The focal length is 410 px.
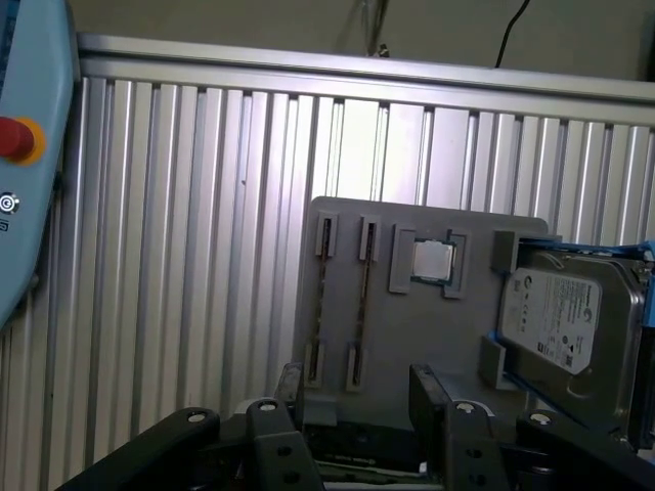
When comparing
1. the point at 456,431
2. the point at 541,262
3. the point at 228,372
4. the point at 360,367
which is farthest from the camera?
the point at 228,372

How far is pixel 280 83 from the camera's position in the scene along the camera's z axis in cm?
34.8

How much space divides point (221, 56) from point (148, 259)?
0.187 metres

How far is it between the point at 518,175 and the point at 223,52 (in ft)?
0.908

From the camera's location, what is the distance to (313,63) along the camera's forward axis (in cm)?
34.6

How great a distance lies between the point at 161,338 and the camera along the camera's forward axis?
35.9 cm

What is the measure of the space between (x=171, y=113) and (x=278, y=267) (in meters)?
0.164

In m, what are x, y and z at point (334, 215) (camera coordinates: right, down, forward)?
(0.005, -0.028, 0.329)

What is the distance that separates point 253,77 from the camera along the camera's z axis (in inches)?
13.73

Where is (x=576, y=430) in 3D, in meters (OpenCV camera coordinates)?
(0.059, 0.043, 0.095)

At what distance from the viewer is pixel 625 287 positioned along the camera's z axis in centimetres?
21.1

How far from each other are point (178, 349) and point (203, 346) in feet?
0.073

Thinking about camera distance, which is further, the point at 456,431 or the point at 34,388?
the point at 34,388

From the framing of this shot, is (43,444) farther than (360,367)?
Yes

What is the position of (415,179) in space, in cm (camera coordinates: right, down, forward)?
(7.5, -6.1, 35.1)

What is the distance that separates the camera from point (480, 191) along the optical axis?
35.1cm

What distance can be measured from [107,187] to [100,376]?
17.0 centimetres

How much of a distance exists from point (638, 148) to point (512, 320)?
0.194 m

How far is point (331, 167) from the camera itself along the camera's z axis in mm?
351

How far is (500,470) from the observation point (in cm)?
7.6

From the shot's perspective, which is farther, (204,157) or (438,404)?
(204,157)

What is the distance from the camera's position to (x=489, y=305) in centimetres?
34.9

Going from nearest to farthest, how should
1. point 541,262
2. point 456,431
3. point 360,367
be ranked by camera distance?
point 456,431 → point 541,262 → point 360,367
